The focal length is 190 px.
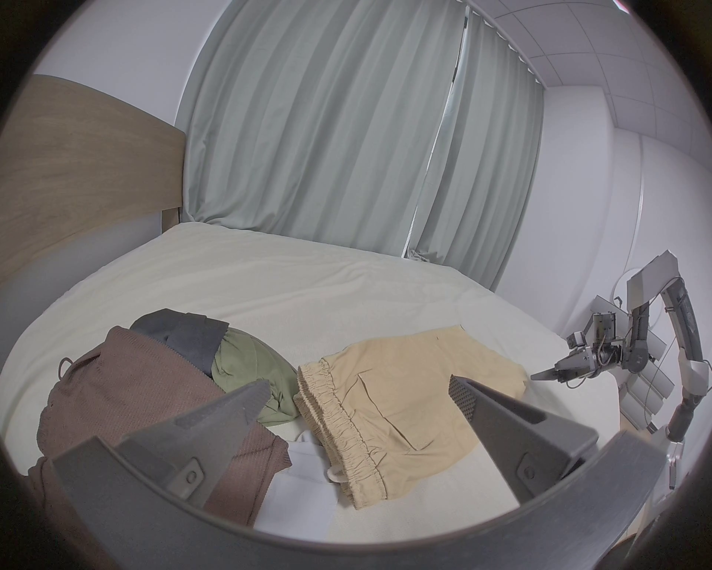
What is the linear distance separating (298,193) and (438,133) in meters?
1.036

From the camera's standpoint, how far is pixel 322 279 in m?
0.596

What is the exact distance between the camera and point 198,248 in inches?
21.37

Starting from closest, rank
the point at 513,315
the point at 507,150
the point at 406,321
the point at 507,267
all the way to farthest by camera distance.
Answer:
the point at 406,321 < the point at 513,315 < the point at 507,150 < the point at 507,267

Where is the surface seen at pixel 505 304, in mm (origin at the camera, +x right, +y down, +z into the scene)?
(918, 117, 994)

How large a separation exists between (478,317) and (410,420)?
607 mm

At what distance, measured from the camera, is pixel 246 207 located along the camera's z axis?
91.2 cm

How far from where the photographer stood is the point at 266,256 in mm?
655

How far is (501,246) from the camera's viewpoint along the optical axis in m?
1.666

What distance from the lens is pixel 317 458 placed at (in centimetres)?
15.0

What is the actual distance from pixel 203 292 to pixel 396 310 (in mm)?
487

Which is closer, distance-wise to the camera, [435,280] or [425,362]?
[425,362]

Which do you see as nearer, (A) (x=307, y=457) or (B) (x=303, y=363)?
(A) (x=307, y=457)

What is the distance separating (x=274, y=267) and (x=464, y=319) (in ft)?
2.151

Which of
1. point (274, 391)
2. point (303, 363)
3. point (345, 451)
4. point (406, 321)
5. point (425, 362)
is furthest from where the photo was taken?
point (406, 321)

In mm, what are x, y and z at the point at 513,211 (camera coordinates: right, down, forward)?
(1566, -732, 1507)

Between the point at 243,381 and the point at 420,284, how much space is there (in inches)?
30.62

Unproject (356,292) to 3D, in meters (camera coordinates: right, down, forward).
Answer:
(0.001, 0.023, 0.574)

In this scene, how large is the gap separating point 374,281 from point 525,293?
6.233 feet

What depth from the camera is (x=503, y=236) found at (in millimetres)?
1625

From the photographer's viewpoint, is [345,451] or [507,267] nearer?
[345,451]

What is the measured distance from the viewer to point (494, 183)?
134.1 cm

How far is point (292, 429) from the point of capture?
18.5 centimetres
